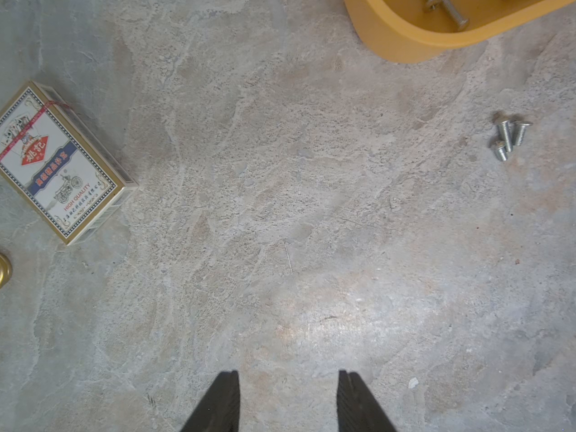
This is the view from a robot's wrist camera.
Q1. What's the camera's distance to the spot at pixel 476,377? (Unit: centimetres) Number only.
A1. 23.4

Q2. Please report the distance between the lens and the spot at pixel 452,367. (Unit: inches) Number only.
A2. 9.2

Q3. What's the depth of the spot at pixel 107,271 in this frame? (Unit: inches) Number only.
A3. 9.1

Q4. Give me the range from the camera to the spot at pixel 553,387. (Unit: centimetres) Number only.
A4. 23.4

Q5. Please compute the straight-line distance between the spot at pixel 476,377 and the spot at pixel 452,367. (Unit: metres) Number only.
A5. 0.020

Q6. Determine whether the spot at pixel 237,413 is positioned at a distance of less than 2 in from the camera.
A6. no

